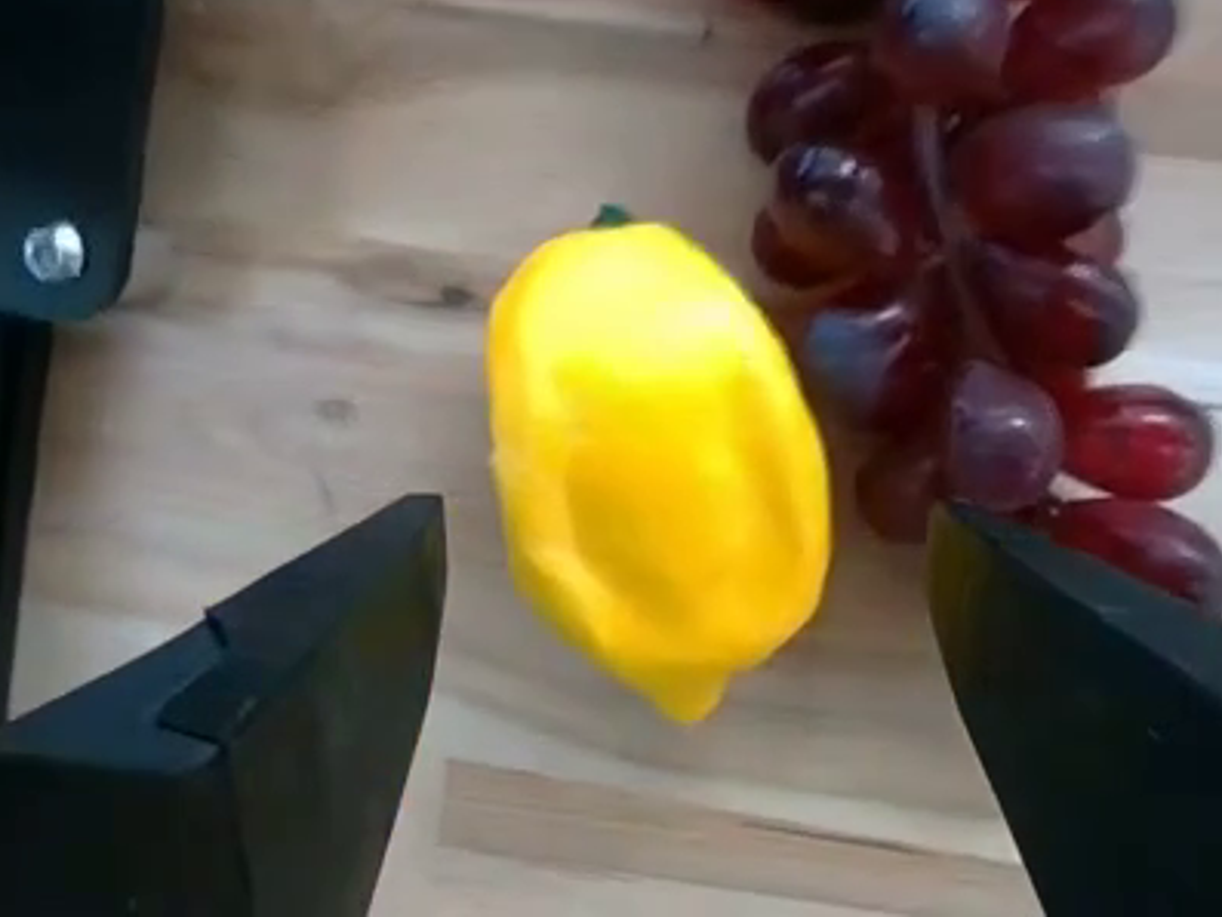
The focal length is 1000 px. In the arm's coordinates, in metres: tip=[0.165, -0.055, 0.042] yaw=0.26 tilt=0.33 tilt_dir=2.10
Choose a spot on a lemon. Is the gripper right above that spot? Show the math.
Lemon: at (660, 463)
Going straight down, the gripper lands at: (705, 516)
Error right in the image: about -0.005 m
Error up in the image: about 0.007 m
Image right, in the arm's axes = (cos(yaw), sin(yaw)) = (cos(0.26), sin(0.26)) = (0.966, 0.257)
Image up, in the arm's axes = (-sin(yaw), cos(yaw)) = (-0.257, 0.966)
Move = error right * image right + error up * image up = -0.005 * (0.966, 0.257) + 0.007 * (-0.257, 0.966) = (-0.007, 0.005) m
New position = tip + move = (0.165, -0.055) + (-0.007, 0.005) = (0.158, -0.050) m
Length of the move = sqrt((-0.007)^2 + 0.005^2) = 0.009 m
Lined up (within 0.02 m)? 0.009 < 0.02, so yes
